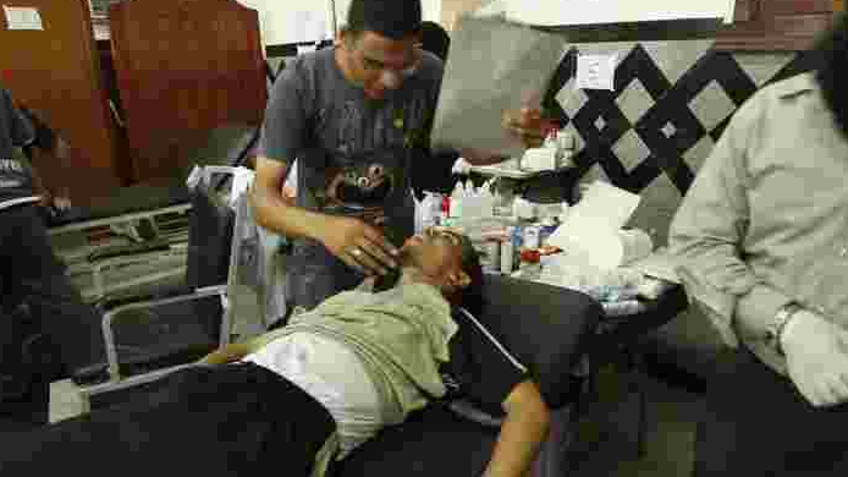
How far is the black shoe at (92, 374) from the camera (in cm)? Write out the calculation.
Opposite edges: (70, 379), (108, 370)
Real span across the view ≈ 12.7 cm
Apparent span = √((108 - 70)² + (379 - 370)²) = 39 px
Focal length ≈ 590 px
Distance from the camera = focal length × real span / apparent span = 590 × 12.7 / 39 = 192.1 cm
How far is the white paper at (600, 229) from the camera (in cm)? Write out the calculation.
Opposite edges: (547, 240), (651, 240)
Real span across the view ≈ 32.0 cm
Apparent span = 651 - 547 = 104 px
Distance from the camera = focal length × real span / apparent span = 590 × 32.0 / 104 = 181.5 cm
